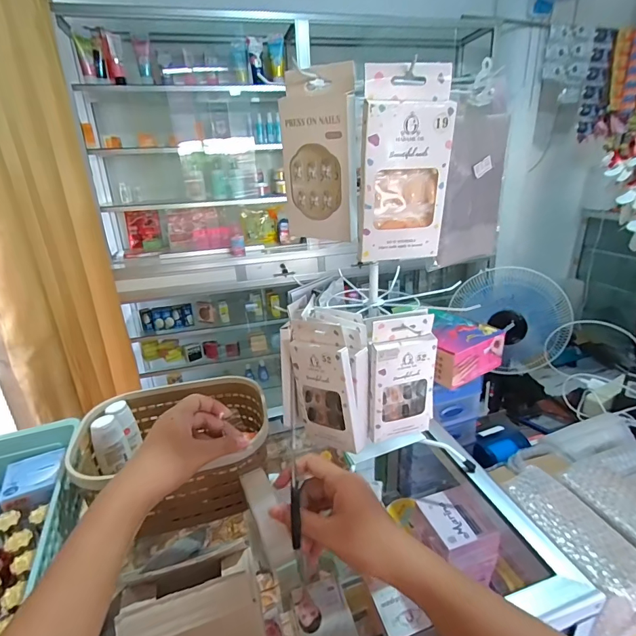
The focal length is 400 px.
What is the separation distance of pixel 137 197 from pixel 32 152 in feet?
2.657

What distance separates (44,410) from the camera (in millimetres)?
1041

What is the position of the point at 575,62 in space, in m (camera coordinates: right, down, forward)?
(1.307, -1.293, 2.009)

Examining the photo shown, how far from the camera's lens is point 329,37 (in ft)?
6.677

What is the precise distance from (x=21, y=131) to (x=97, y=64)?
70.1 centimetres

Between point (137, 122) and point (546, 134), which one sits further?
point (546, 134)

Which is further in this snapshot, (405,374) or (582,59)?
(582,59)

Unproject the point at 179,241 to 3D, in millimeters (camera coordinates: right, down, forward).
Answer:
(-705, -388, 2015)

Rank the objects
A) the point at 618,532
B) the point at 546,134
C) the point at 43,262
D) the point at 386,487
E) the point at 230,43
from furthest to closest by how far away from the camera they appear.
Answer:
the point at 546,134
the point at 230,43
the point at 43,262
the point at 386,487
the point at 618,532

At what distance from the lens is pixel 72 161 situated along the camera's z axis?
1304 mm

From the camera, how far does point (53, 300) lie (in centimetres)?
103.9

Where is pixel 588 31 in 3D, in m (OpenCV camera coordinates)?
(1.350, -1.428, 1.977)

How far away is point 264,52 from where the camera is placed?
1.632m

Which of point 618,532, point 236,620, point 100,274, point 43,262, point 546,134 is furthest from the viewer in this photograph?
point 546,134

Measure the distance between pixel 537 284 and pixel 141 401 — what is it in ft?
4.404

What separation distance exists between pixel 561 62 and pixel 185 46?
71.71 inches

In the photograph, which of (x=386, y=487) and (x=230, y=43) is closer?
(x=386, y=487)

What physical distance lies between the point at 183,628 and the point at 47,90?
143.5 centimetres

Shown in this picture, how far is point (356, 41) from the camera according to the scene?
203.4 cm

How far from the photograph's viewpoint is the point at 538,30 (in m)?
1.912

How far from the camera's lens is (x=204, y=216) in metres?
2.029

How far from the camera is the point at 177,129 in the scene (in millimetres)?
1756

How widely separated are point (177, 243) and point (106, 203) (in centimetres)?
35.6
